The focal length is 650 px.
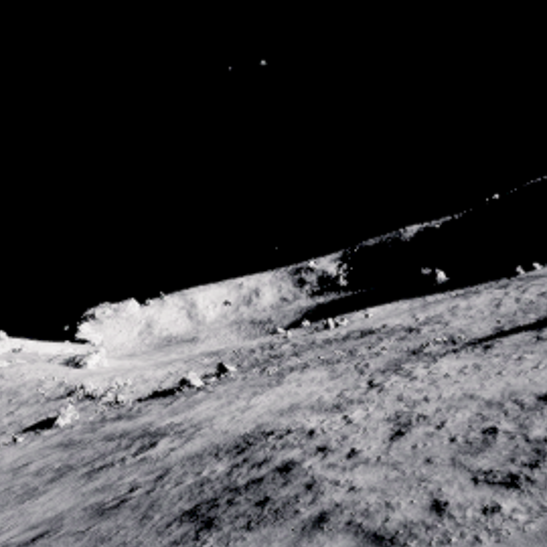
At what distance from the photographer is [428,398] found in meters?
19.3

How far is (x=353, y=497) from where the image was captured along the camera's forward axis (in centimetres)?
1126

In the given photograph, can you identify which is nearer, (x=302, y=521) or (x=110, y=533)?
(x=302, y=521)

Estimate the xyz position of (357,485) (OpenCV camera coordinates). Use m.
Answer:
(1.46, 3.70, 11.96)

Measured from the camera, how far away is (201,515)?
13.0 m

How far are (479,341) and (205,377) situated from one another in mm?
32271

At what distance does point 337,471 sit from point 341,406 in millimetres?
9249

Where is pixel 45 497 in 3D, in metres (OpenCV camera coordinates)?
(-7.18, 6.94, 20.78)

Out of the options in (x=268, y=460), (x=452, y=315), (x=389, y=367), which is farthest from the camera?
(x=452, y=315)

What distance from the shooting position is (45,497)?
68.2 feet

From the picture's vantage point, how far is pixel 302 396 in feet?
97.9

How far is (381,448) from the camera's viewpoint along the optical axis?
14.4m

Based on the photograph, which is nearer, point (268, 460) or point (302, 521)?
point (302, 521)

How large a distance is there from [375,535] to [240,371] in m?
48.2

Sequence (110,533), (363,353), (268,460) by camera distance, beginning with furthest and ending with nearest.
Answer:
1. (363,353)
2. (268,460)
3. (110,533)

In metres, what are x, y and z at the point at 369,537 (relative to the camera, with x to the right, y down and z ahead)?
(1.26, 3.49, 9.10)

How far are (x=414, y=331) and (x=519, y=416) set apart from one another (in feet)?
111

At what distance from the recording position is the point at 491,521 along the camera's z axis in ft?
27.7

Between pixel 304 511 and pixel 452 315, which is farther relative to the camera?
pixel 452 315

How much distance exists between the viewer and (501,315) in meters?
42.4

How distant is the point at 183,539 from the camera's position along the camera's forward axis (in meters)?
11.6

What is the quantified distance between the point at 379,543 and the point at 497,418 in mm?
6346

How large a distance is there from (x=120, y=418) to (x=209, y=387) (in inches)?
281
